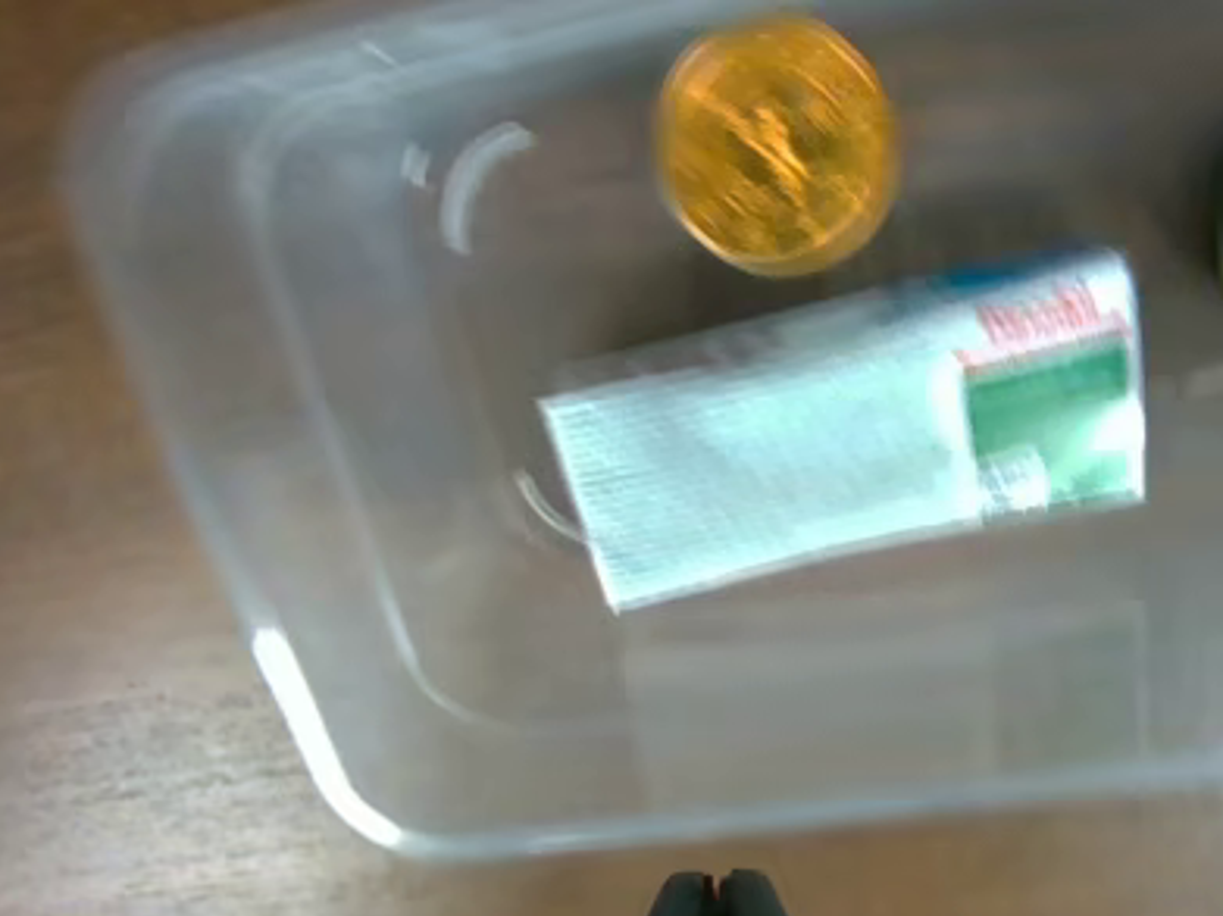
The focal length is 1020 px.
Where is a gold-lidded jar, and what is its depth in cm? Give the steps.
Pixel: (777, 129)
Edges: (658, 146), (896, 146)
Size in the image = 896 - 658 = 238 px
Real size ≈ 4.0 cm
Depth = focal length * real size / size in the image = 1020 * 4.0 / 238 = 17.1 cm
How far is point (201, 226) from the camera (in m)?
0.235
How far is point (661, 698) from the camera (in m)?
0.283
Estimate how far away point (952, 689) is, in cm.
27.7
